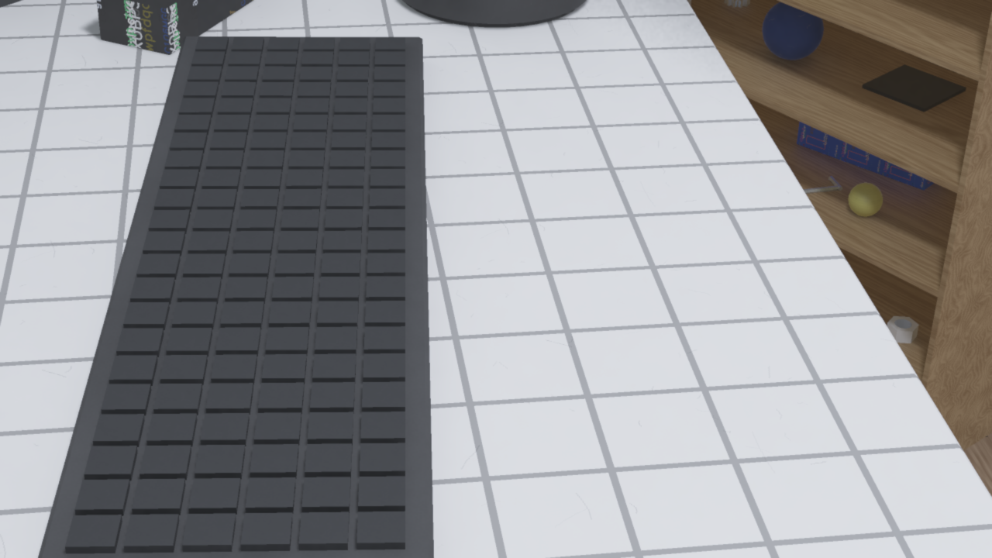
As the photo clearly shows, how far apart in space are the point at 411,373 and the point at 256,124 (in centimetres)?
22.1

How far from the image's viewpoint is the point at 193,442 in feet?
1.975

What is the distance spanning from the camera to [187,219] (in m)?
0.734

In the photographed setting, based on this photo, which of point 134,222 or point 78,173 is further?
point 78,173

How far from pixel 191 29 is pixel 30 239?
0.736 ft

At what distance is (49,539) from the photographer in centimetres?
55.5

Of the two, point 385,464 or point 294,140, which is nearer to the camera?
point 385,464

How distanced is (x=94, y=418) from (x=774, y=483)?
250 mm

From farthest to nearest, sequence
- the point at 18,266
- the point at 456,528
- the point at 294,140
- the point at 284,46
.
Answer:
the point at 284,46 > the point at 294,140 > the point at 18,266 > the point at 456,528

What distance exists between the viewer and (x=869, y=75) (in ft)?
6.610

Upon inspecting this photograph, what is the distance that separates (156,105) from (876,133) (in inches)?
46.52

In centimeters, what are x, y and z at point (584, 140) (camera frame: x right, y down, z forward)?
(4.5, -7.0, 84.3)

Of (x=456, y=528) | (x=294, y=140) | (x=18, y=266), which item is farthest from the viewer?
(x=294, y=140)

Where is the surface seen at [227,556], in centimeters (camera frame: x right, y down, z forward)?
(-8.8, 9.1, 55.0)

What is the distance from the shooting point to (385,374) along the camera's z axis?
2.084ft

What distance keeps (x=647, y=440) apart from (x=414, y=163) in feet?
0.711

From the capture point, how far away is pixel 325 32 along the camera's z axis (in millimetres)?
951

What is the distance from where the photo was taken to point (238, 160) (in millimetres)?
781

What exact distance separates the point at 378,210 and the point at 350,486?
0.191m

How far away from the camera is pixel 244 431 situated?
1.979ft

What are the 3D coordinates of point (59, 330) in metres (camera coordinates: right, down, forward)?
(-0.179, 0.021, 0.687)

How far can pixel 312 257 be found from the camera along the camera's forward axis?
70.7 centimetres
